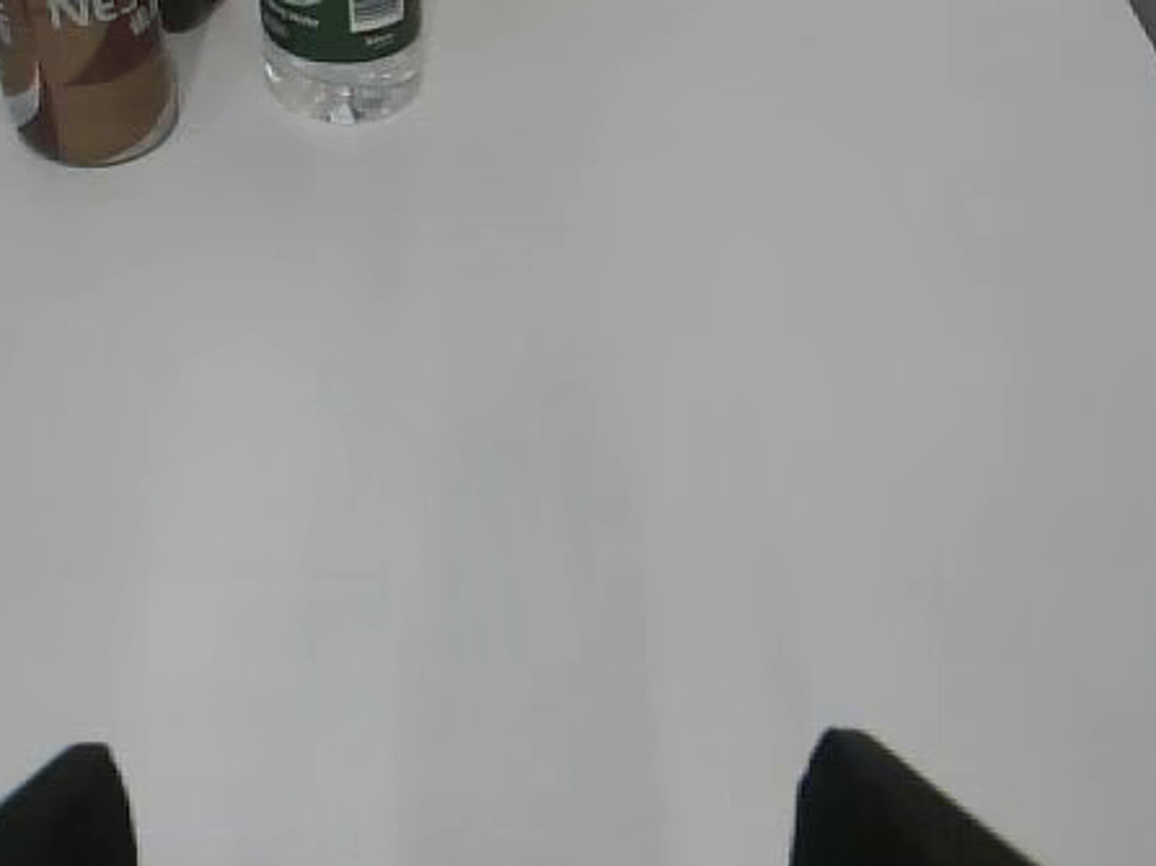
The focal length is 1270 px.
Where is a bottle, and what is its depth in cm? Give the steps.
Position in the image: (340, 58)
Edge pixels: (265, 62), (422, 62)
Span in the image = 422 - 265 = 157 px
Real span ≈ 4.5 cm
Depth = focal length · real span / span in the image = 1270 · 4.5 / 157 = 36.4 cm
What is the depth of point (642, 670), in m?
0.269
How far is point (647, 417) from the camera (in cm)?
31.2
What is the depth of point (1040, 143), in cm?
38.1
